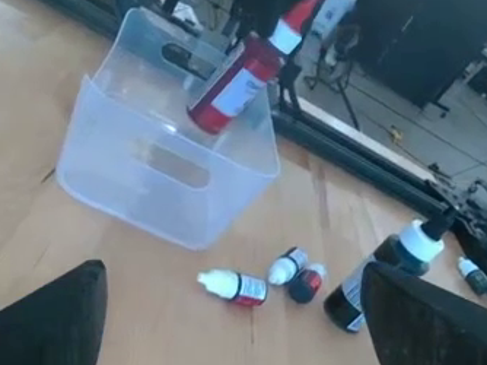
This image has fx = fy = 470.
Q1. If a scanner read this picture from top to bottom, which of the red-labelled food coloring bottle at (250, 67) or the dark bottle at (408, 248) would get scanned first?
A1. the red-labelled food coloring bottle

Q2. Cropping away the half of the image with the dark bottle at (408, 248), which half would be kept, right or left?
A2. left

Q3. Moving the red-labelled food coloring bottle at (250, 67) only sideways to close the gap with the dark bottle at (408, 248), does it go left or right?
A3. right

